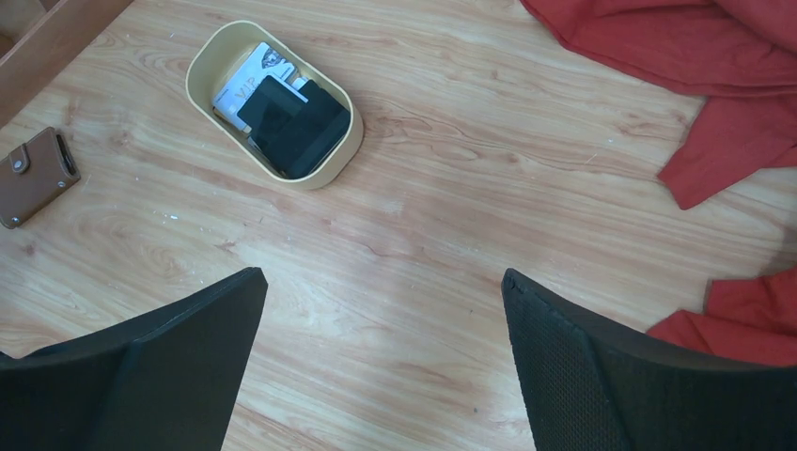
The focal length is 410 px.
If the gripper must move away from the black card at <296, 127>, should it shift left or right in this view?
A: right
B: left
A
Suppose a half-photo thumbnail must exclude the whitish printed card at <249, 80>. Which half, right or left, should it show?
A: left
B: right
B
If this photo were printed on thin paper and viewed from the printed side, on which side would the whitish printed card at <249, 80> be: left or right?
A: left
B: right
A
